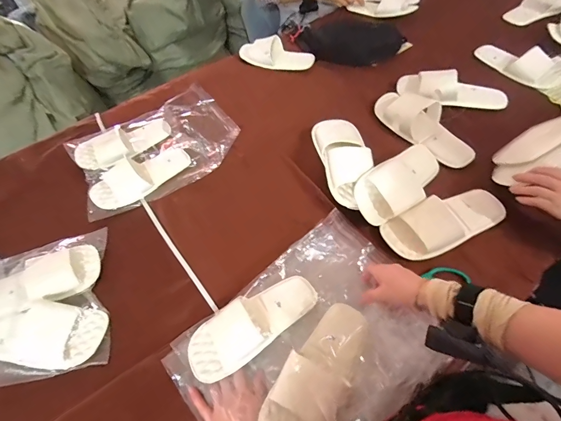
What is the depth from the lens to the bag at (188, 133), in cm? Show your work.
Opposite edges: (87, 201), (240, 130)
Physical span across the line of sight ≈ 40.7 cm
Span in the image = √((240 - 87)² + (201 - 130)²) = 169 px
Focal length ≈ 320 px
Depth = focal length × physical span / span in the image = 320 × 40.7 / 169 = 77.1 cm
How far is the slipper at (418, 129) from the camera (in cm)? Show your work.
Opposite edges: (380, 96), (474, 158)
Physical span across the line of sight ≈ 27.3 cm
Span in the image = √((474 - 380)² + (158 - 96)²) = 113 px
Depth = focal length × physical span / span in the image = 320 × 27.3 / 113 = 77.3 cm
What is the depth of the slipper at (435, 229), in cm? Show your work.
Opposite edges: (392, 249), (493, 194)
Physical span across the line of sight ≈ 22.5 cm
Span in the image = √((493 - 392)² + (249 - 194)²) = 115 px
Depth = focal length × physical span / span in the image = 320 × 22.5 / 115 = 62.6 cm
